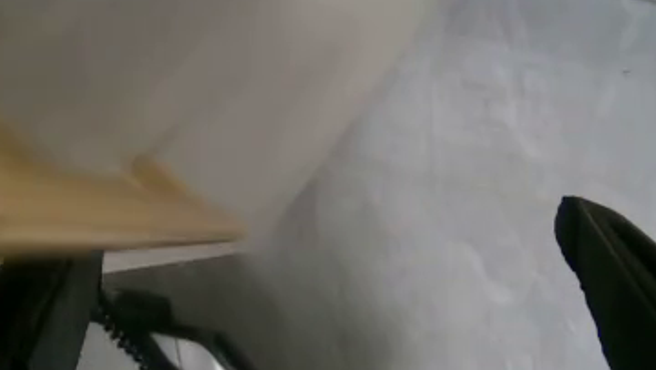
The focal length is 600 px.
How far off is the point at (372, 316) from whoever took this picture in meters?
About 0.722 metres.

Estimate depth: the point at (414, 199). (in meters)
About 0.733 metres.

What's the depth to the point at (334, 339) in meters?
About 0.722 metres.

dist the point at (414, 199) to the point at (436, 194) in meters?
About 0.027 metres.

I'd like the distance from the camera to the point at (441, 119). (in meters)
About 0.743 metres.

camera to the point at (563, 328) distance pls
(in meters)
About 0.718 metres.

